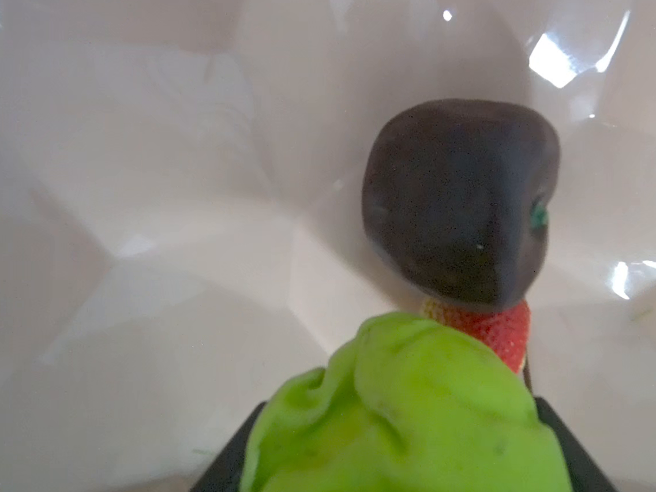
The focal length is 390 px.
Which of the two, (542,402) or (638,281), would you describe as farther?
(638,281)

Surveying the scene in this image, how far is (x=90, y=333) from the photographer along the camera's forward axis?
0.124 meters

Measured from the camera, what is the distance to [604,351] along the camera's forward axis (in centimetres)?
13.4

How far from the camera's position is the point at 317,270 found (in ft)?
0.477

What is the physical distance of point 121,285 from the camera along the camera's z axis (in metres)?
0.128

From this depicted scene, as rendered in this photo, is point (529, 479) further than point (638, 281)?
No

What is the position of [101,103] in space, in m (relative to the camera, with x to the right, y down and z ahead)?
(-0.057, -0.035, 0.109)

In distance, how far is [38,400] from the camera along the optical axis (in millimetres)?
118

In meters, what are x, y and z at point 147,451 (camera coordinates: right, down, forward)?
(-0.051, 0.056, 0.132)

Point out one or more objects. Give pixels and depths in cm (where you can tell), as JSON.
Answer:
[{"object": "strawberry", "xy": [502, 336]}, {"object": "peach-coloured dish", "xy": [116, 160], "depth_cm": 11.6}, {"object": "dark brown fruit", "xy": [459, 209]}, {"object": "green lime", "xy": [404, 449]}]

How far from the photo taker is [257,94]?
0.123 meters

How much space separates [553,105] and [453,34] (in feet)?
0.142

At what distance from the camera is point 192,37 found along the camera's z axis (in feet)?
0.361

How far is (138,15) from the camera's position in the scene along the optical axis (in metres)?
0.103

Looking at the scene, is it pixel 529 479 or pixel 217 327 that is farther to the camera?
pixel 217 327

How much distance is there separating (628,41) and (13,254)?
0.180 m

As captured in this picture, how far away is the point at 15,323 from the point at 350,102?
0.105 meters

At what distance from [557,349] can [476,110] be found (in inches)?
3.96
